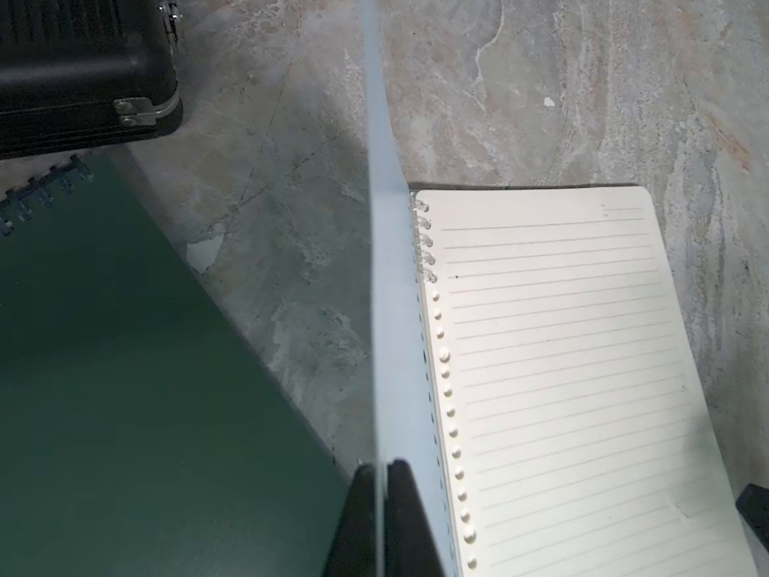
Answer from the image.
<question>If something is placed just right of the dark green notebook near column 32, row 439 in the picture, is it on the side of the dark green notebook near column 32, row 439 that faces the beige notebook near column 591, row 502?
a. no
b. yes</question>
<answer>b</answer>
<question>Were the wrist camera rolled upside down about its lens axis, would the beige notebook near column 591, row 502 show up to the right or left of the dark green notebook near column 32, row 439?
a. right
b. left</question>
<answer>b</answer>
